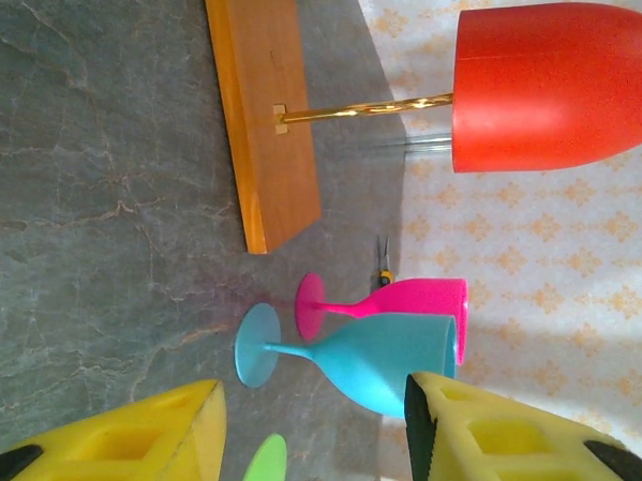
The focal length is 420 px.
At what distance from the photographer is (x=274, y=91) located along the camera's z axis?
1.181 feet

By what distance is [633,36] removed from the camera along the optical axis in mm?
178

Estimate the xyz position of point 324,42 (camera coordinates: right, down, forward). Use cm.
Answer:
(0.4, -24.3, 51.4)

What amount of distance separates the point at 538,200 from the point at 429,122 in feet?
0.910

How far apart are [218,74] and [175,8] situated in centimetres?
5.2

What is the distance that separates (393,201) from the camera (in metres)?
0.850

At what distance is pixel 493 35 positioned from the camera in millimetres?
187

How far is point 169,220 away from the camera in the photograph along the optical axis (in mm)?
275

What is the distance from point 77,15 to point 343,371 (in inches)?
10.85

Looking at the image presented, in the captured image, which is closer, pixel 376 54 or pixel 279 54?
pixel 279 54

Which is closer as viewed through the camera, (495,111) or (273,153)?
(495,111)

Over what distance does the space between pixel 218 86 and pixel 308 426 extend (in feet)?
1.219

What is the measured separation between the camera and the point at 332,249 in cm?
54.2

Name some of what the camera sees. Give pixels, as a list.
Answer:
- light blue glass [374, 357]

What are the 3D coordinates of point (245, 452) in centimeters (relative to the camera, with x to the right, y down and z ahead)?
(-6.5, 18.3, 36.0)

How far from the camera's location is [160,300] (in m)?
0.269

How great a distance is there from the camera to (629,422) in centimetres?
69.2

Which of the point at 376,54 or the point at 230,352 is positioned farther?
the point at 376,54
